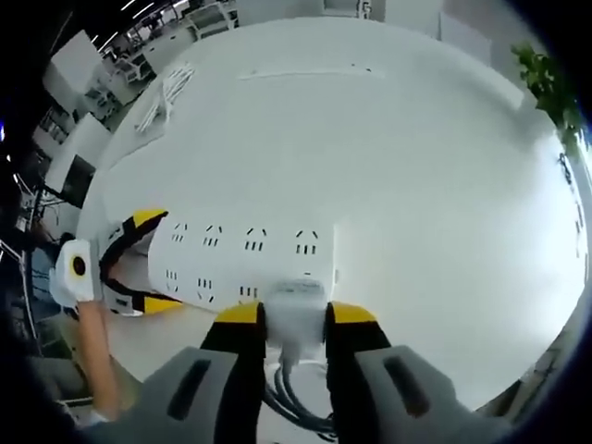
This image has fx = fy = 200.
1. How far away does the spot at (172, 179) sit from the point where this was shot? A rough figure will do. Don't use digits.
Twenty-four centimetres
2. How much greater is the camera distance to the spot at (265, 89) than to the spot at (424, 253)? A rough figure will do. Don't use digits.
Eleven centimetres
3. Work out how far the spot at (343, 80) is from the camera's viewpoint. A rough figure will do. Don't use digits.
Twenty-seven centimetres
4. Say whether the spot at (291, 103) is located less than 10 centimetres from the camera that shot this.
No
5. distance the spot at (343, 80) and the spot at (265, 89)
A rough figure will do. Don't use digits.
Fourteen centimetres
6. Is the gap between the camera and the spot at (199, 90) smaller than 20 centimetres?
No
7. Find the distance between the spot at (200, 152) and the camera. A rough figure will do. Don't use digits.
Twenty-five centimetres
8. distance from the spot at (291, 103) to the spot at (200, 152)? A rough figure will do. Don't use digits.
Sixteen centimetres
